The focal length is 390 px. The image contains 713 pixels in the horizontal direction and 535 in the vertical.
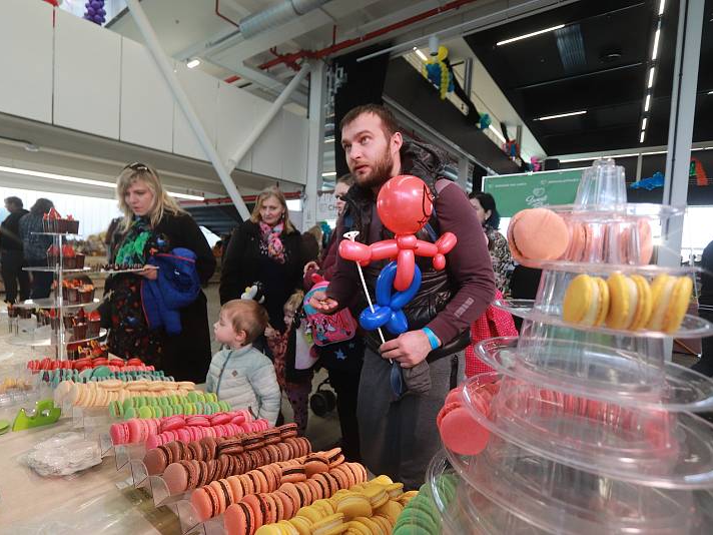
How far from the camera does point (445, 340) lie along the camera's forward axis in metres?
0.98

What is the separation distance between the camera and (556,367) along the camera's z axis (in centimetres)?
54

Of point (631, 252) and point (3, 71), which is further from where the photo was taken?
point (3, 71)

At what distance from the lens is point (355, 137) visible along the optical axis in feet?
3.49

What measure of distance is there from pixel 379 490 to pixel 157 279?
1.64 m

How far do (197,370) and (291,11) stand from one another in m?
3.42

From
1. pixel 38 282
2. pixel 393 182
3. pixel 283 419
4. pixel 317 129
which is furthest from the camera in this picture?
pixel 317 129

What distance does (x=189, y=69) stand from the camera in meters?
4.34

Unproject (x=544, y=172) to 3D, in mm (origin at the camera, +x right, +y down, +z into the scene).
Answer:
(2031, -1021, 4125)

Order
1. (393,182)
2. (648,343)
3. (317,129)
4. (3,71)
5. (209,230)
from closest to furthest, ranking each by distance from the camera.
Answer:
(648,343), (393,182), (3,71), (317,129), (209,230)

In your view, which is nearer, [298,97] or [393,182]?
[393,182]

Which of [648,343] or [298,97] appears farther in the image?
[298,97]

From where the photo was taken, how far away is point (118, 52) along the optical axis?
371cm

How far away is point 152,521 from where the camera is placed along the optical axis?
2.46ft

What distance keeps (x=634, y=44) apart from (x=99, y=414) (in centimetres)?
603

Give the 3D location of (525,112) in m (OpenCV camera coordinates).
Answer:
(3.09, -2.83, 6.99)

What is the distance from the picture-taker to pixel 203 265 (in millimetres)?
2126

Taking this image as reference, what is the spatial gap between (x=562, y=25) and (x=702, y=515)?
4903 millimetres

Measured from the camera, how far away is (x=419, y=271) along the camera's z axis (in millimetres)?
974

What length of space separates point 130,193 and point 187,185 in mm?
5294

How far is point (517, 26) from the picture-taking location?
4.20 meters

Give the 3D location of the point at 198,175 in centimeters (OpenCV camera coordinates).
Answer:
(-227, -132, 563)

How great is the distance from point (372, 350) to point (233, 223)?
6.54m
